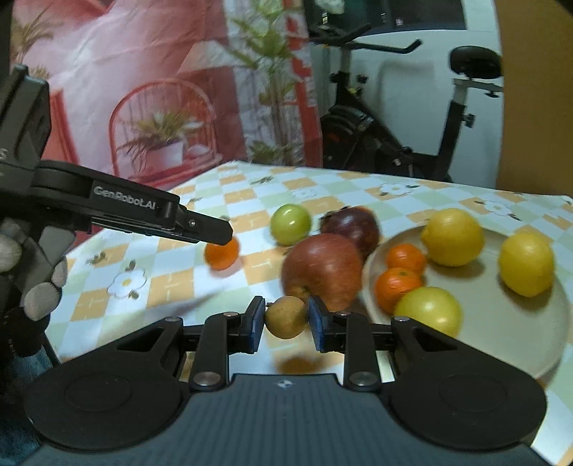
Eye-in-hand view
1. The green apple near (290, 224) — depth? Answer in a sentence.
The green apple near (290, 224) appears at a camera distance of 28.7 cm.
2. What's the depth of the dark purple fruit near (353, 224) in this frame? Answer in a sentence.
From the viewpoint of this photo, the dark purple fruit near (353, 224) is 23.0 cm away.
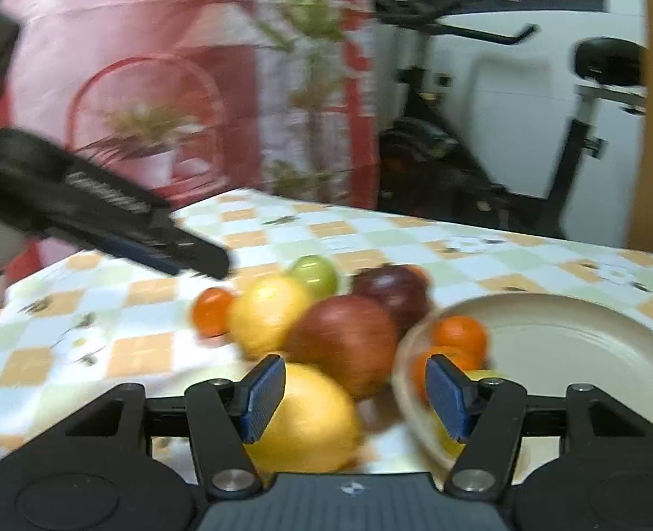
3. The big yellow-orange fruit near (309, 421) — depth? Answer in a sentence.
The big yellow-orange fruit near (309, 421) appears at a camera distance of 17.3 cm.
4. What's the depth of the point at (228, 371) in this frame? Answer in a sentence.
From the viewpoint of this photo, the point at (228, 371) is 27.3 cm away.
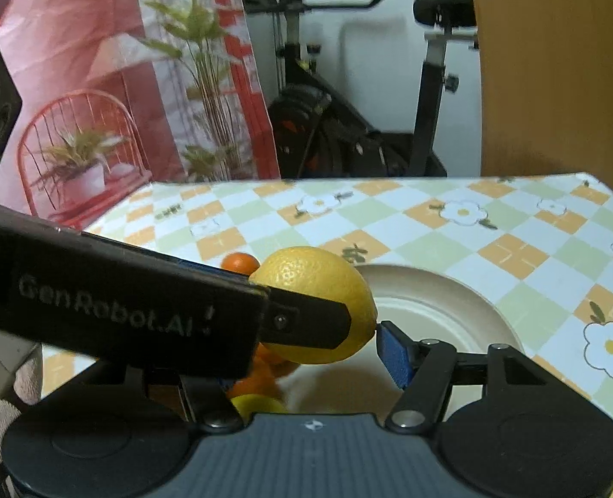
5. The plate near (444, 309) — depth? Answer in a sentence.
The plate near (444, 309) appears at a camera distance of 20.7 cm.
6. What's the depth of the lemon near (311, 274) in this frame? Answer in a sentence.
From the viewpoint of this photo, the lemon near (311, 274) is 12.5 cm away.
